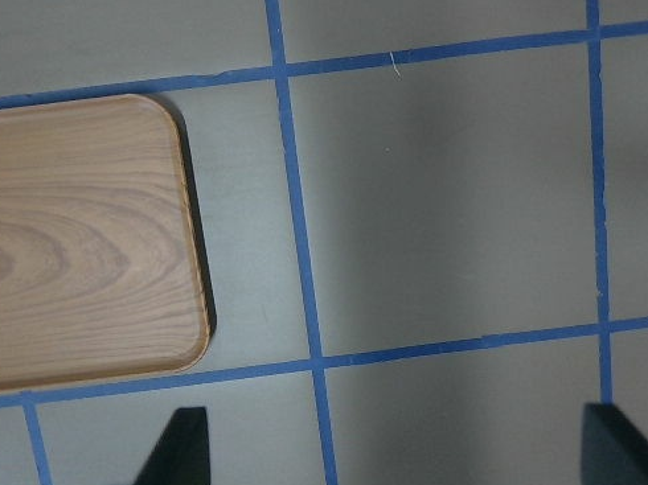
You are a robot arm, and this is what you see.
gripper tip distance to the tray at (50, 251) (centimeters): 40.5
